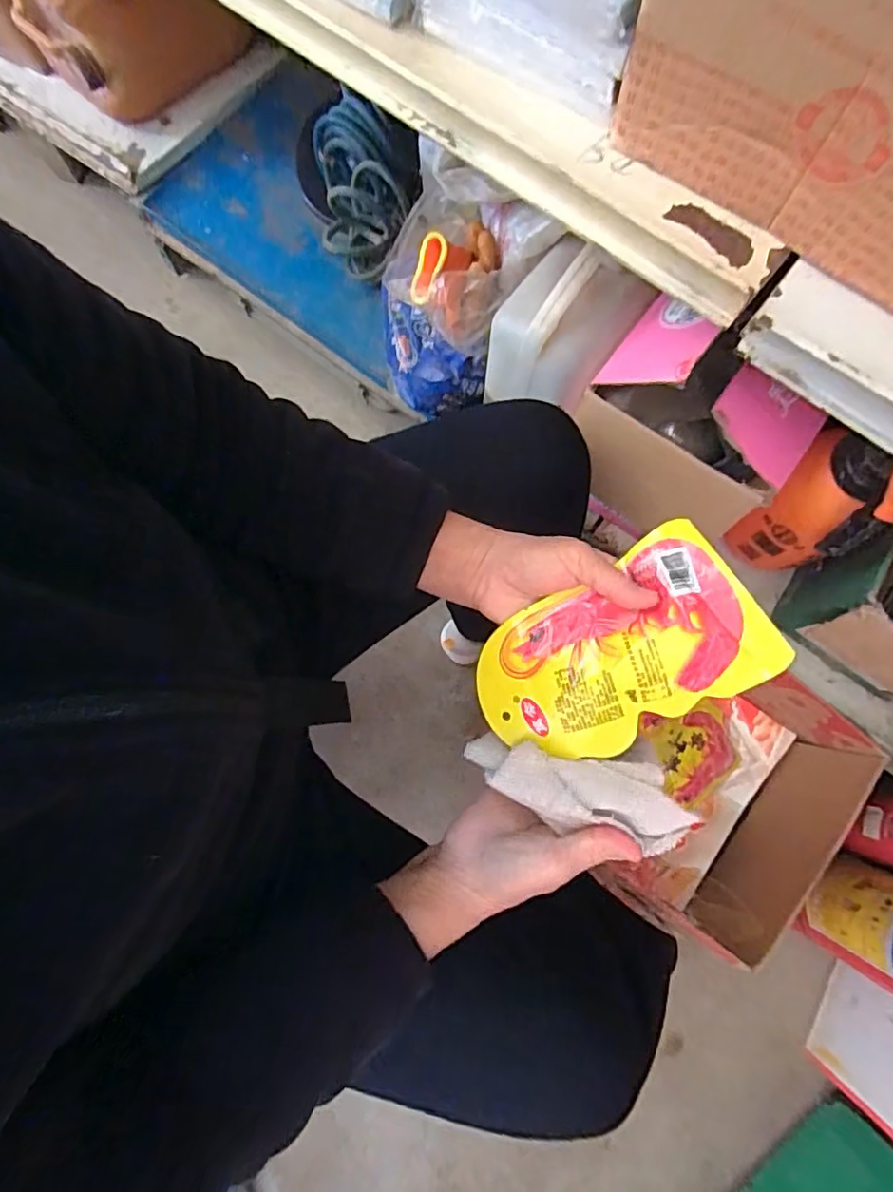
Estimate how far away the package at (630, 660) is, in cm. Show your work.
Edge pixels: (494, 735), (743, 584)
True size ≈ 17.9 cm
Apparent size = sqrt((743 - 494)^2 + (735 - 584)^2) = 291 px
Focal length ≈ 570 px
Distance = focal length * true size / apparent size = 570 * 17.9 / 291 = 35.1 cm
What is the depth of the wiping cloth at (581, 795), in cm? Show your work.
Edge pixels: (464, 752), (698, 818)
True size ≈ 15.1 cm
Apparent size = sqrt((698 - 464)^2 + (818 - 752)^2) = 243 px
Distance = focal length * true size / apparent size = 570 * 15.1 / 243 = 35.4 cm
